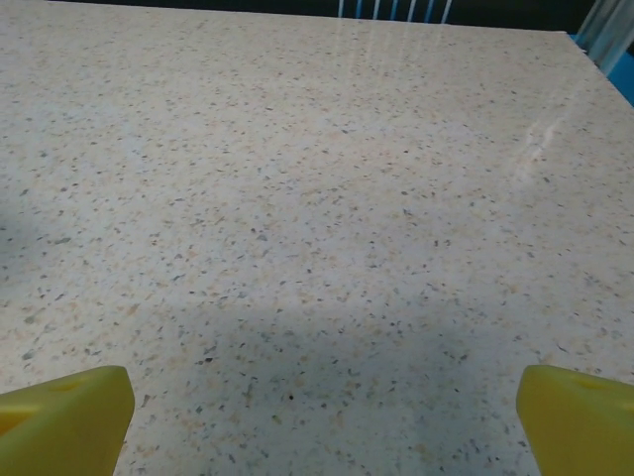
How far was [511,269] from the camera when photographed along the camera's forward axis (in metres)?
0.205

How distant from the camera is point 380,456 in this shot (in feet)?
0.480

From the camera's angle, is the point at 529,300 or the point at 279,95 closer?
the point at 529,300

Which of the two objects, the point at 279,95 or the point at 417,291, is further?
the point at 279,95

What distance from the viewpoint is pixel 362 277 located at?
0.642ft

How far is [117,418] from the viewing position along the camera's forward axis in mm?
89

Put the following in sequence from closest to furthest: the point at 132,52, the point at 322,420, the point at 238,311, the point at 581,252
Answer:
the point at 322,420 → the point at 238,311 → the point at 581,252 → the point at 132,52

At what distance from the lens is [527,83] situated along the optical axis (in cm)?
32.8

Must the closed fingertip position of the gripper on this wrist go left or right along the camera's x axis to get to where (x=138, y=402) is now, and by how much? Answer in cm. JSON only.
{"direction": "left", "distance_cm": 7.3}

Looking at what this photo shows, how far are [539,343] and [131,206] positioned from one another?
0.722 ft

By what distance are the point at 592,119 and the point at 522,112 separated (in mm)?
56

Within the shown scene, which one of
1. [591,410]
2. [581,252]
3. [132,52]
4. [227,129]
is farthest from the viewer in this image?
[132,52]

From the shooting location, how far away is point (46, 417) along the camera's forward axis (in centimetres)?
6.8

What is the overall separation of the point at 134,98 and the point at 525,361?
29.3 centimetres

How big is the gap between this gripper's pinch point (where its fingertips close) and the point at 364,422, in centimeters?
7.3

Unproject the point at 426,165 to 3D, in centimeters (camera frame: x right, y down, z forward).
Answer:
(7.0, -5.0, 25.2)

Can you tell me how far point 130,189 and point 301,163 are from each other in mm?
102

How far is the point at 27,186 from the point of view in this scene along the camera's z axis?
8.57 inches

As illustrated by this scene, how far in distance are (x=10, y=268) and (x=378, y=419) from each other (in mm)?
185

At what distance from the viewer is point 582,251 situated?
21.6cm

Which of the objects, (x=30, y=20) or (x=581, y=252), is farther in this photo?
(x=30, y=20)

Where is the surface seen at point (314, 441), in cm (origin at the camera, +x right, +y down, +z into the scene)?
(-0.2, 7.7, 14.8)

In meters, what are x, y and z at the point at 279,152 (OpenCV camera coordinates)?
(-0.025, -0.058, 0.251)

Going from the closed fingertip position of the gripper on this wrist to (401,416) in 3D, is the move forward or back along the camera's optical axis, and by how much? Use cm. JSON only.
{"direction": "forward", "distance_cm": 6.3}

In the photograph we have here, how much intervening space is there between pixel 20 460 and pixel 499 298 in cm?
19.1

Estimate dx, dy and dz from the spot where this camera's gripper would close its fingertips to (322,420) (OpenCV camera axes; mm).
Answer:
(0, 36, 60)

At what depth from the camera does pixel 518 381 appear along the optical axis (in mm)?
168
